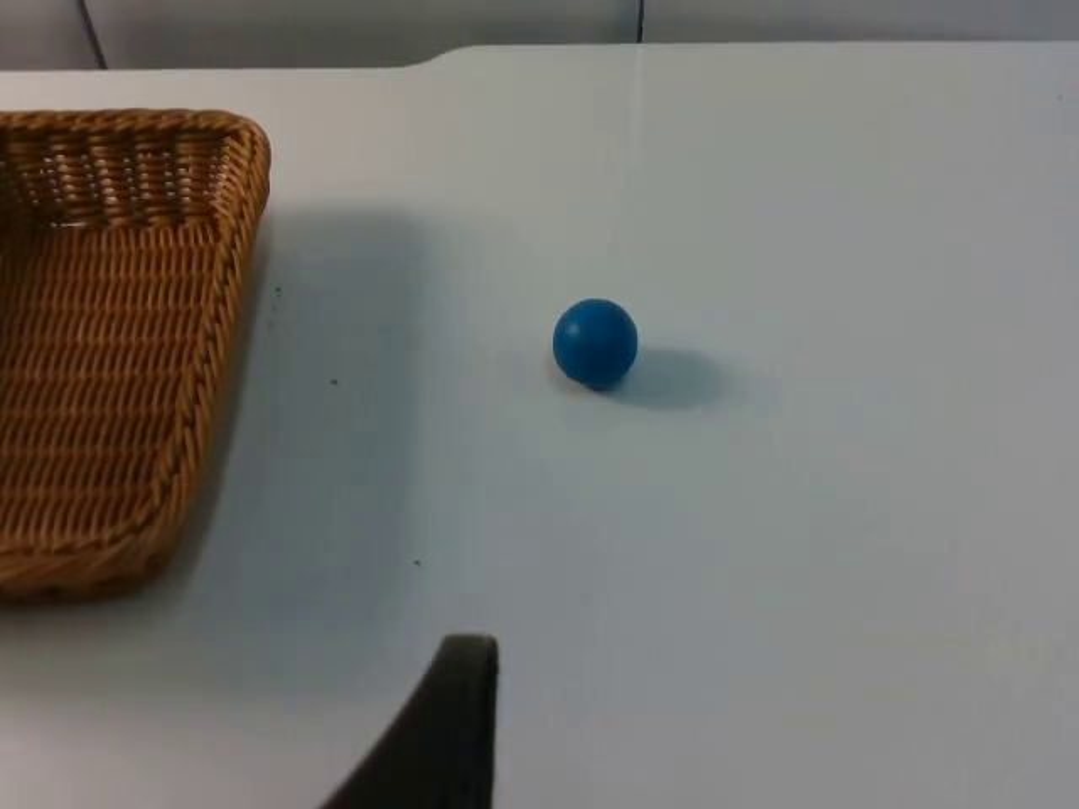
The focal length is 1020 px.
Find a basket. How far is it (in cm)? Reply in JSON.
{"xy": [118, 337], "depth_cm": 52.7}
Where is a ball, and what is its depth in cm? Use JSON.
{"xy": [595, 342], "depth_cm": 49.3}
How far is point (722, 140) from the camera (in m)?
0.659
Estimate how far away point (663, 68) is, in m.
0.714
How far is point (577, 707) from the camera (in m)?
0.407
